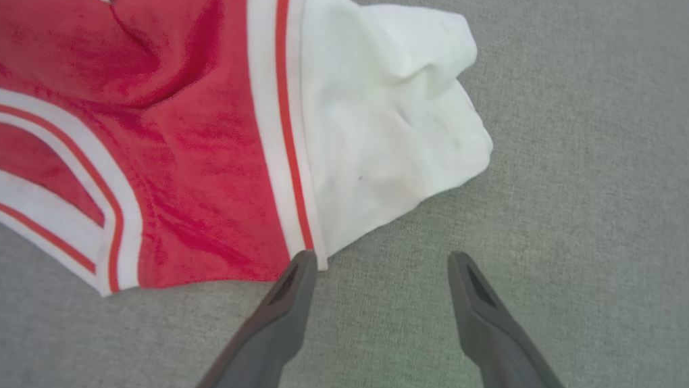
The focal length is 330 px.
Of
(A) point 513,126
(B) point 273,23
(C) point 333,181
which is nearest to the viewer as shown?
(B) point 273,23

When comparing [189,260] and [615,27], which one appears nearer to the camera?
[189,260]

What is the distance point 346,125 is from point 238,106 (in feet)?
0.135

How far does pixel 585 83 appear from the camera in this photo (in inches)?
7.59

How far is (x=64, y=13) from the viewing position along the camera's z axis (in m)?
0.120

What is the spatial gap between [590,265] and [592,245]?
0.011m

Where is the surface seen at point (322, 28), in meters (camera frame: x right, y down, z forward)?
(-0.007, -0.057, 0.117)

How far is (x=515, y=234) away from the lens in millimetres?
162

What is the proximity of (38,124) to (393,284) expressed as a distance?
0.171 metres

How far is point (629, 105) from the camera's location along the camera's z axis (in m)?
0.193

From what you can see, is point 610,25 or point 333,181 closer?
point 333,181

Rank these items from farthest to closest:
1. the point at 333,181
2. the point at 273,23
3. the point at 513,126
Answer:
the point at 513,126 → the point at 333,181 → the point at 273,23

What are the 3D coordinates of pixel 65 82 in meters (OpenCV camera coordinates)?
(-0.107, -0.042, 0.136)

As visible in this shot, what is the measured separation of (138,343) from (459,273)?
0.139 meters

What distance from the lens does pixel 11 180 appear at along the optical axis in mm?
158

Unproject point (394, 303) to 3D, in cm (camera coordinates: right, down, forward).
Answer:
(2.3, 5.1, 15.2)

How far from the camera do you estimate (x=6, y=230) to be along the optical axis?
157 millimetres

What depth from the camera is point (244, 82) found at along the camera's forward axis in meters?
0.124

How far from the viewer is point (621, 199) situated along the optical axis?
0.173 metres

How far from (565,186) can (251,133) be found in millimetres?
161

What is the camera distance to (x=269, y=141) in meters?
0.134
